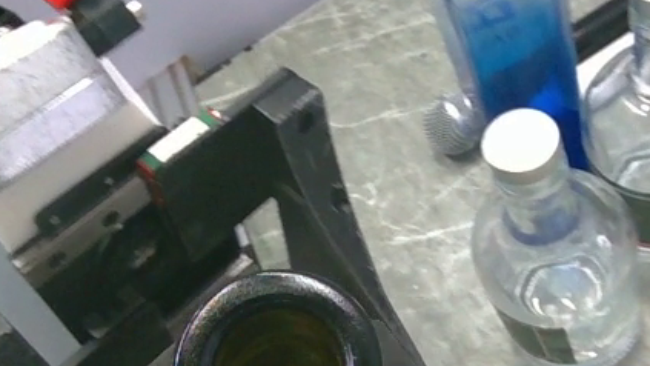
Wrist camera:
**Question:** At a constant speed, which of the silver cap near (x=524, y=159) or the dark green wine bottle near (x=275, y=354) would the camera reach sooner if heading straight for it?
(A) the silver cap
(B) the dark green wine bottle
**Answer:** (B) the dark green wine bottle

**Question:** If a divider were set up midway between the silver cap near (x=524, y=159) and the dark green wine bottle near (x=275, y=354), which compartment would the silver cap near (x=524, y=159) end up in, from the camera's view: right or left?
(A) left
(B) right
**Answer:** (B) right

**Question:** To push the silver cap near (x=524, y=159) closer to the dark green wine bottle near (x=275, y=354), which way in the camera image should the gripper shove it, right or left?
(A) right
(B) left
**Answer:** (B) left

